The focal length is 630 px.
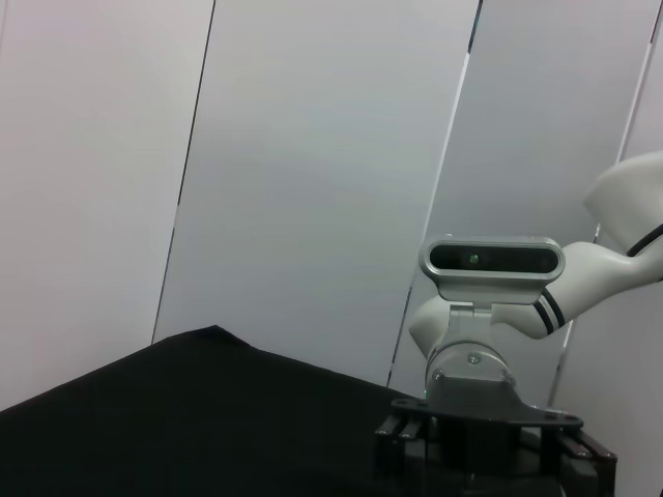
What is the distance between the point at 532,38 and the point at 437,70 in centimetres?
62.6

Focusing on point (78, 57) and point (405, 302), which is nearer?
point (78, 57)

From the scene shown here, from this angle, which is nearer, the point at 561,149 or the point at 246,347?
the point at 246,347

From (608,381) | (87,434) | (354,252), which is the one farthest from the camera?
(608,381)

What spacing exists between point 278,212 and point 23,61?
447mm

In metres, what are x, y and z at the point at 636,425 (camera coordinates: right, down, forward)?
(0.621, 0.347, 1.270)

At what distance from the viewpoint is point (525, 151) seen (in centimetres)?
147.9

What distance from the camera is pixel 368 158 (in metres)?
0.958

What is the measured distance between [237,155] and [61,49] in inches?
13.80

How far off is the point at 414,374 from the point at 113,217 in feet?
1.681

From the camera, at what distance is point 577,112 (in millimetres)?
1466

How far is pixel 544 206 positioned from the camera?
1494 millimetres

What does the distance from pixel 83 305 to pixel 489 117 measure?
1.038m

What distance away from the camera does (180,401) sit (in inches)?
30.78

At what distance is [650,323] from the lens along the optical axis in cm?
130.2

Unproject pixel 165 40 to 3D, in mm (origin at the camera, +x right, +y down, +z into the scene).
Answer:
(-211, -279, 841)

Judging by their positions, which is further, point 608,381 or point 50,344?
point 608,381

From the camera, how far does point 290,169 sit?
3.184 feet

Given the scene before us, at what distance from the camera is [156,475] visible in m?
0.612

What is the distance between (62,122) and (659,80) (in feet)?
4.290

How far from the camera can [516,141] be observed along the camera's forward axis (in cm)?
147.7

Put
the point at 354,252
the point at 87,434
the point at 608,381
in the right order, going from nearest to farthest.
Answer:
the point at 87,434
the point at 354,252
the point at 608,381

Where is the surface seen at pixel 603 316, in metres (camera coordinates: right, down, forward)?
(0.629, 0.147, 1.437)
